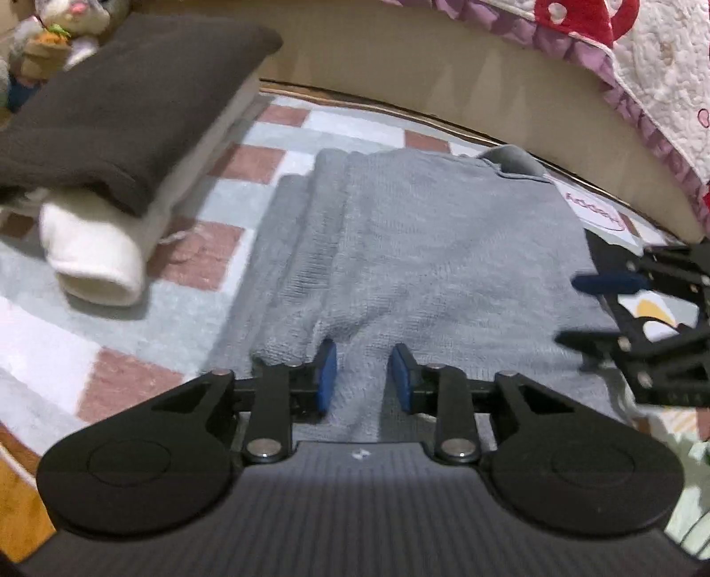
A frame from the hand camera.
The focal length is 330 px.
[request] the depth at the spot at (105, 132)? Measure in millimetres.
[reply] That's 180 millimetres.
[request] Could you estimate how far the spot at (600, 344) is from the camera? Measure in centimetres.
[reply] It's 17.2 centimetres away.
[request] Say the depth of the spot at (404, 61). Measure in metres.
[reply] Approximately 0.453 metres.
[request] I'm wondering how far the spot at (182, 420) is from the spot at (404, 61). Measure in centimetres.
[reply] Roughly 56.0 centimetres in a straight line.
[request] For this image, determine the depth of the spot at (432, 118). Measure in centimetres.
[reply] 51.7 centimetres, roughly.
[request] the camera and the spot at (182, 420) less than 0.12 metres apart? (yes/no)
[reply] yes
